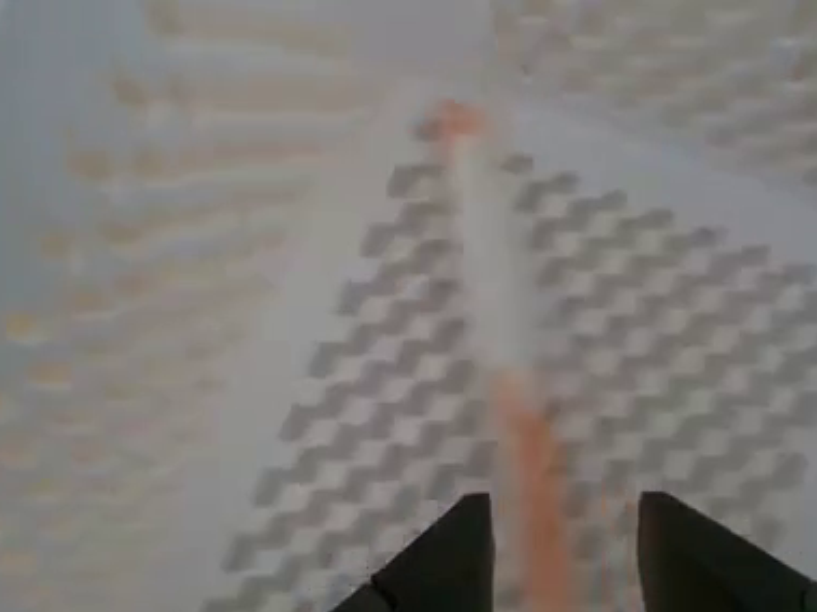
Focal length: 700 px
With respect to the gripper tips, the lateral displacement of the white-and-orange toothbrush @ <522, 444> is 5 millimetres left.
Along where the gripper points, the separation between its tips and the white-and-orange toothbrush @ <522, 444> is 36 millimetres.
